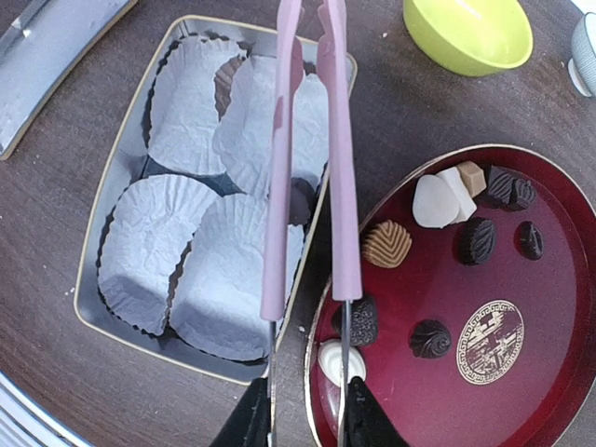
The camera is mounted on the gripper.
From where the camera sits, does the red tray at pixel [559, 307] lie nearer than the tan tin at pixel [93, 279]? no
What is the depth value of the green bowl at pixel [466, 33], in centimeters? 21.5 centimeters
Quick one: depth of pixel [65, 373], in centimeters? 18.0 centimeters
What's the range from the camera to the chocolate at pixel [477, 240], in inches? 7.6 inches
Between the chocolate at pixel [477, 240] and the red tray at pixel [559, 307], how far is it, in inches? 5.3 inches
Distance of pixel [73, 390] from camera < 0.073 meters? no
